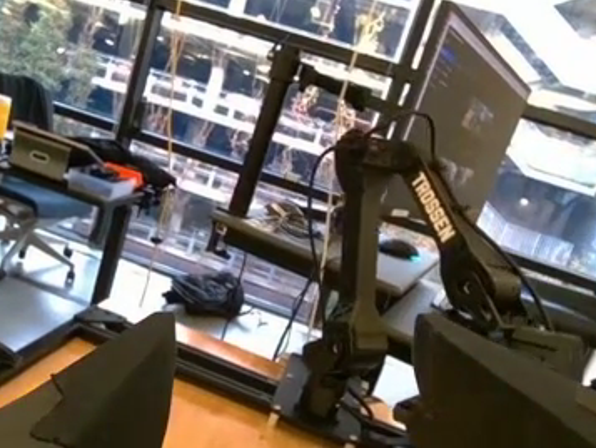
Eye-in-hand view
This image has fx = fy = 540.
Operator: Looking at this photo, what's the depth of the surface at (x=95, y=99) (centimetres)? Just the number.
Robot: 357.6
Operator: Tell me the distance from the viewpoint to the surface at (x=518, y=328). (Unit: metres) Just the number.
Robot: 0.594
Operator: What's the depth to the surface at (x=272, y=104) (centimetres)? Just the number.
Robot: 123.0
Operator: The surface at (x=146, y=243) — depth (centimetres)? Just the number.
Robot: 346.8
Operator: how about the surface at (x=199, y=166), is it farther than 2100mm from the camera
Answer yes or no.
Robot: yes
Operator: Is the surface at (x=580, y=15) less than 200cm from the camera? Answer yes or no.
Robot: no
